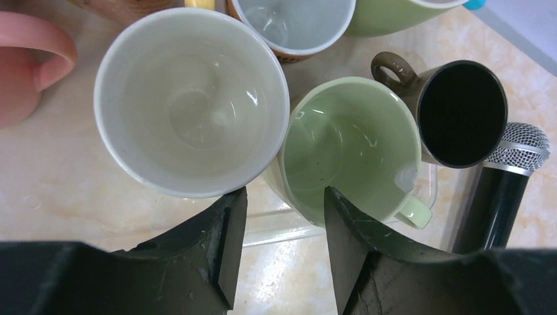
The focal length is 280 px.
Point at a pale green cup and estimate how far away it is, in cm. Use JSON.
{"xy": [351, 150], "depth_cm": 21.1}
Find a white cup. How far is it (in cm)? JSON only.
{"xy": [192, 107], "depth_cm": 21.5}
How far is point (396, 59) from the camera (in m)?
0.18
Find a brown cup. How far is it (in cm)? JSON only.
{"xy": [453, 96], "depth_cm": 19.5}
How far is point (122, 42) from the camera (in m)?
0.11
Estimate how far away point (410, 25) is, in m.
0.18
